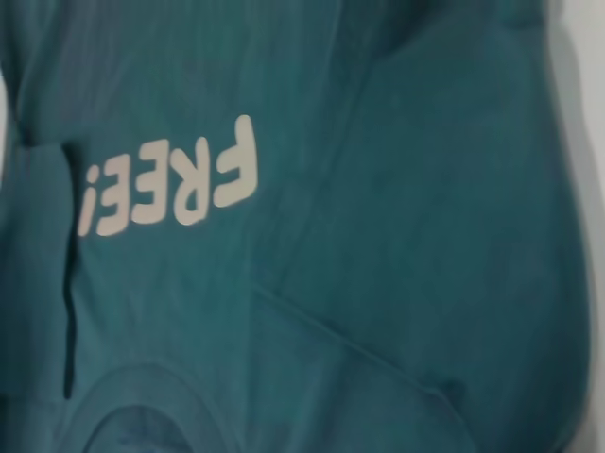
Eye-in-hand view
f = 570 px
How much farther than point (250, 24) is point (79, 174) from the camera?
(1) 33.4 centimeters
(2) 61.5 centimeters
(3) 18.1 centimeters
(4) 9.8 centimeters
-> (4)
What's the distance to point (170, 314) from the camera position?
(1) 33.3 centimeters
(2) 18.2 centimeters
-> (1)
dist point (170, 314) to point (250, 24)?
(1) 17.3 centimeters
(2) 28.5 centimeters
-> (1)
